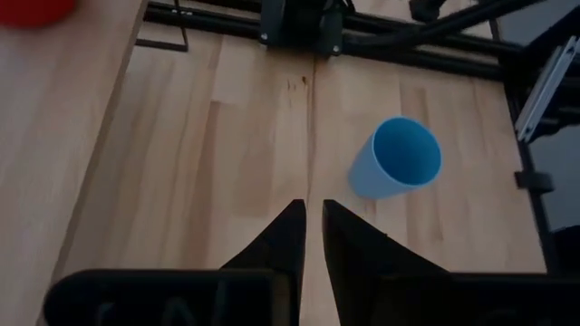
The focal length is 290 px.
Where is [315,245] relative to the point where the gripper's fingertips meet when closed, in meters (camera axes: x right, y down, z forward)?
(0.018, 0.077, 0.244)

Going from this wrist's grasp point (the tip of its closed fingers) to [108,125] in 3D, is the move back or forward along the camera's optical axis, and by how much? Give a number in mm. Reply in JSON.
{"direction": "forward", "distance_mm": 111}

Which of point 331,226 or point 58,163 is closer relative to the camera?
point 331,226

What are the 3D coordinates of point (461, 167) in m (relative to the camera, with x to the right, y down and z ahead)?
(0.250, 0.002, 0.429)

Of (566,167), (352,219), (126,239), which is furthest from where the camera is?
(566,167)

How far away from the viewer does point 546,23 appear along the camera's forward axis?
44.3 cm

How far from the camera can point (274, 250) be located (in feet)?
0.219

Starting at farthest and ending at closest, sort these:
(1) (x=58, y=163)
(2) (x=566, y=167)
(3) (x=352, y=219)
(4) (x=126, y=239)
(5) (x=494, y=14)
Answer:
1. (2) (x=566, y=167)
2. (5) (x=494, y=14)
3. (4) (x=126, y=239)
4. (1) (x=58, y=163)
5. (3) (x=352, y=219)

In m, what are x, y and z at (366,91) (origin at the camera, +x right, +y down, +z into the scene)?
(0.114, -0.113, 0.449)

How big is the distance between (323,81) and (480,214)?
0.294 metres

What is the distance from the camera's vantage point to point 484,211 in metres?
0.409

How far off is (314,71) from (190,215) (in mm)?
275

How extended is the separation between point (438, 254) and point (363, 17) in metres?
0.377

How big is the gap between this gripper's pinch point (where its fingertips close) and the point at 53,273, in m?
0.172

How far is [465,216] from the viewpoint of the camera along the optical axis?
401 mm

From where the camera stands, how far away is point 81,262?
0.305m

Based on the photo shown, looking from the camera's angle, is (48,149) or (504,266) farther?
(504,266)

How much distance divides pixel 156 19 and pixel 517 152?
1.927 ft

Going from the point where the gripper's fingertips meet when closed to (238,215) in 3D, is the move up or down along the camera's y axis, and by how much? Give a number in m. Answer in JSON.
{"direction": "down", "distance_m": 0.041}

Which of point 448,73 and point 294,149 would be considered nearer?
point 294,149

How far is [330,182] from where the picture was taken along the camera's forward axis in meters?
0.386

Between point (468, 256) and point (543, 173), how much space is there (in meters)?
0.191

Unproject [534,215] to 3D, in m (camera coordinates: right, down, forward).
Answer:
(0.351, 0.071, 0.420)

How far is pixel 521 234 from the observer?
0.406m

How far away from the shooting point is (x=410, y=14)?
0.520 m

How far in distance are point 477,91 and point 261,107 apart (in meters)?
0.365

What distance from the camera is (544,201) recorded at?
0.431m
